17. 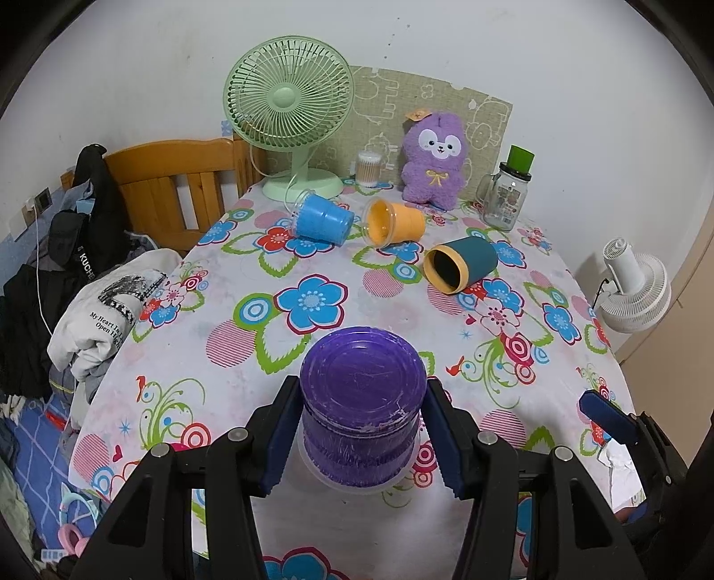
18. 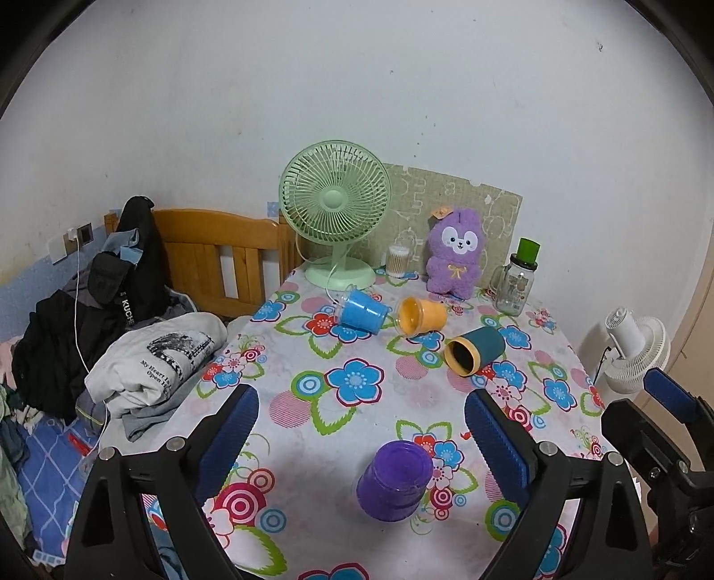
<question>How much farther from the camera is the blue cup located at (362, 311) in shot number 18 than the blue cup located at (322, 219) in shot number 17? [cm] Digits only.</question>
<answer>10.3</answer>
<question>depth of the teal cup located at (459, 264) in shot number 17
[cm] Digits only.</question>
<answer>31.6</answer>
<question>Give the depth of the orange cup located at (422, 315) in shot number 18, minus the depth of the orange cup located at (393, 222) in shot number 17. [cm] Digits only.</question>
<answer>9.5</answer>
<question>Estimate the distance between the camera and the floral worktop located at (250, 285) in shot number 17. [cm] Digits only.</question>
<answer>32.8</answer>
